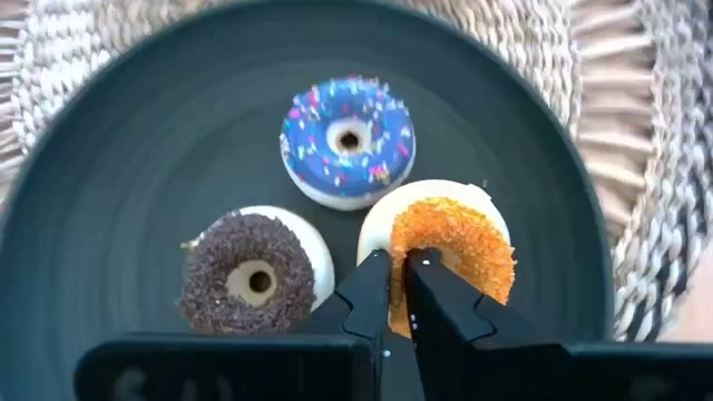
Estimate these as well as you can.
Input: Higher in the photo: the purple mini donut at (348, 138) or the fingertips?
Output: The purple mini donut at (348, 138) is higher in the photo.
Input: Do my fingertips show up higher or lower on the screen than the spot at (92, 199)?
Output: In the photo, the fingertips appear lower than the spot at (92, 199).
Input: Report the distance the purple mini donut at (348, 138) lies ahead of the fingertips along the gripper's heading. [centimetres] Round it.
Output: Estimated 4 cm.
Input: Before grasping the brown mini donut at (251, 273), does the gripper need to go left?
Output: yep
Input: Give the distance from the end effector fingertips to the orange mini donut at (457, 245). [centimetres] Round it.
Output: Close to 2 cm.
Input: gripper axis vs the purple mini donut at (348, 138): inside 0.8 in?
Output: nope
